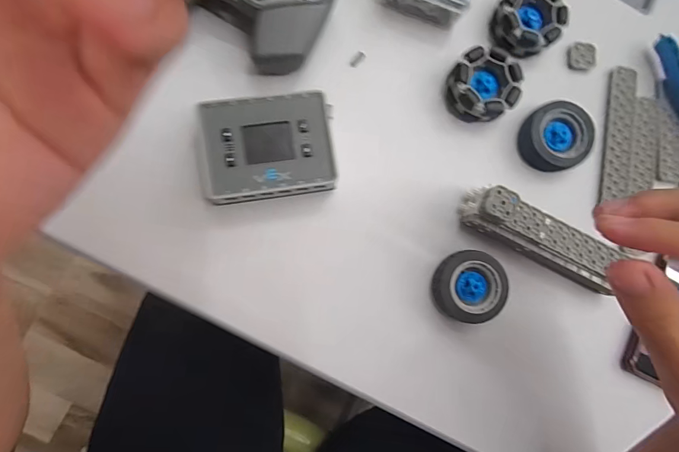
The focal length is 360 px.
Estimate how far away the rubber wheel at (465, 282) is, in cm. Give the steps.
Edges: (430, 286), (509, 286)
Actual size ≈ 6.7 cm
Size in pixels = 509 - 430 = 79 px
Distance = focal length * actual size / size in pixels = 360 * 6.7 / 79 = 30.5 cm
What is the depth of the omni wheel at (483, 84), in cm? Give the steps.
Edges: (444, 84), (522, 84)
Actual size ≈ 6.9 cm
Size in pixels = 522 - 444 = 78 px
Distance = focal length * actual size / size in pixels = 360 * 6.9 / 78 = 31.8 cm
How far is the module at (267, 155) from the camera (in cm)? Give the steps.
Edges: (198, 156), (331, 137)
Actual size ≈ 10.8 cm
Size in pixels = sqrt((331 - 198)^2 + (156 - 137)^2) = 134 px
Distance = focal length * actual size / size in pixels = 360 * 10.8 / 134 = 29.0 cm
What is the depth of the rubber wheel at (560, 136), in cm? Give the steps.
Edges: (516, 136), (594, 136)
Actual size ≈ 7.0 cm
Size in pixels = 594 - 516 = 78 px
Distance = focal length * actual size / size in pixels = 360 * 7.0 / 78 = 32.3 cm
